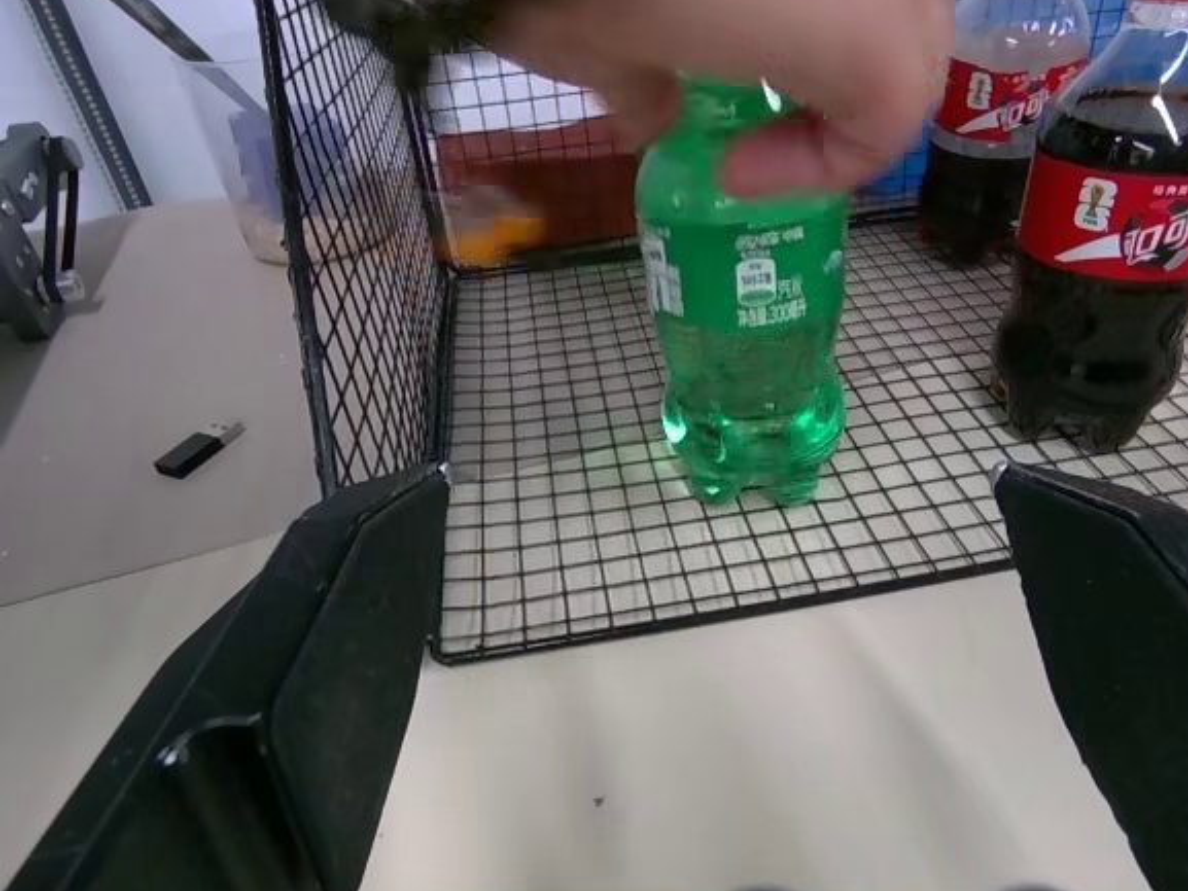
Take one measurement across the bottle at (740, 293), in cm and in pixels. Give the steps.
Physical span ≈ 5.7 cm
Edges: (646, 291), (842, 296)
Span in the image = √((842 - 646)² + (296 - 291)²) = 196 px
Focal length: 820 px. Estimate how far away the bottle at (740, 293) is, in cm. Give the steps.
Distance from the camera = focal length × physical span / span in the image = 820 × 5.7 / 196 = 23.8 cm
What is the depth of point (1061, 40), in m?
0.34
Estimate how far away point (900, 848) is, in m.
0.18
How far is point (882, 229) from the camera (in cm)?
44.7
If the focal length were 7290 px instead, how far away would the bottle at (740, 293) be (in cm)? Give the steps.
Distance from the camera = focal length × physical span / span in the image = 7290 × 5.7 / 196 = 212.0 cm
